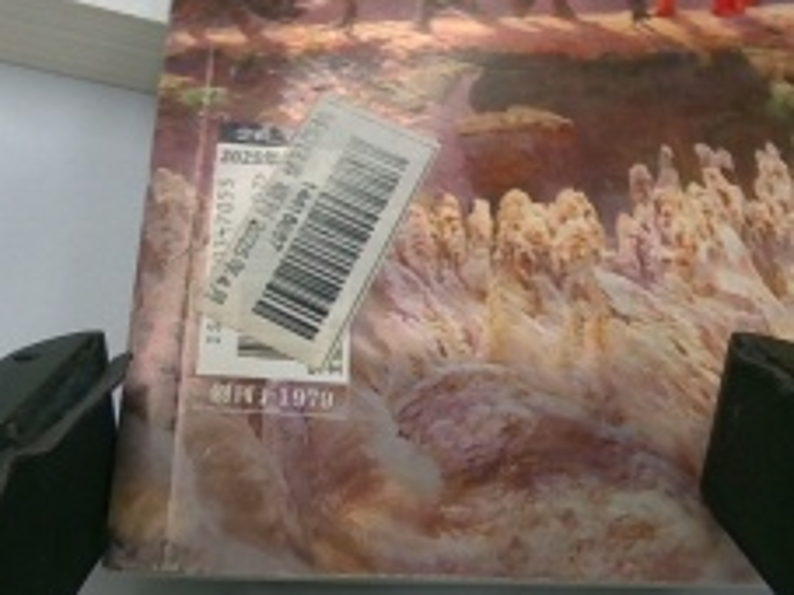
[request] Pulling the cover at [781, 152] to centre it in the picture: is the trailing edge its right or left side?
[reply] right
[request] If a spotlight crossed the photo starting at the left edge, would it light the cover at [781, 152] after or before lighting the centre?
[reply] after
